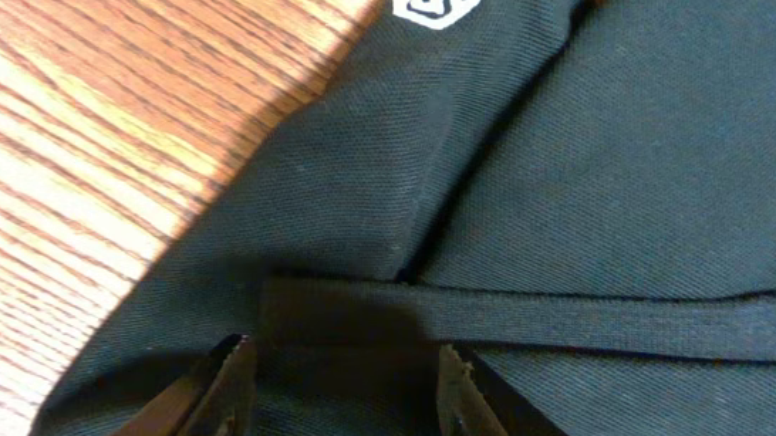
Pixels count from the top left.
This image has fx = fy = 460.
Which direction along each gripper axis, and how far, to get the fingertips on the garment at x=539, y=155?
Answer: It's 4.4 centimetres to the right, 3.4 centimetres up and 2.8 centimetres forward.
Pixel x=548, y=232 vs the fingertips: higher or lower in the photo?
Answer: Pixel x=548, y=232 is higher in the photo.
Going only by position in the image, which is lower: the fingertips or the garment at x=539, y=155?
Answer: In the image, the fingertips appear lower than the garment at x=539, y=155.
